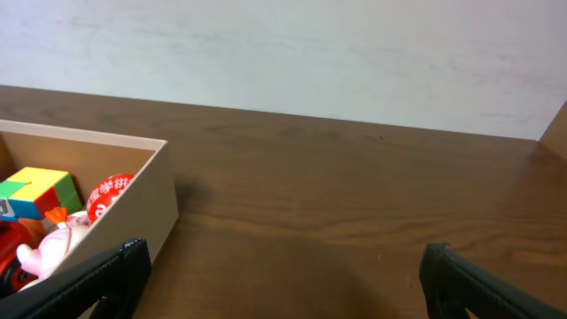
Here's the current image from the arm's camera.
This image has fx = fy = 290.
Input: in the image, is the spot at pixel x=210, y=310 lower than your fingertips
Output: yes
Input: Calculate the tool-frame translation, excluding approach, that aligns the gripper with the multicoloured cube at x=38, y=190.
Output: left by 9.5 inches / down by 2.9 inches
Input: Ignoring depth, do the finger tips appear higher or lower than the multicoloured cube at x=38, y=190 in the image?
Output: lower
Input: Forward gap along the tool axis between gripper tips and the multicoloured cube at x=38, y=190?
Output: 6.7 inches
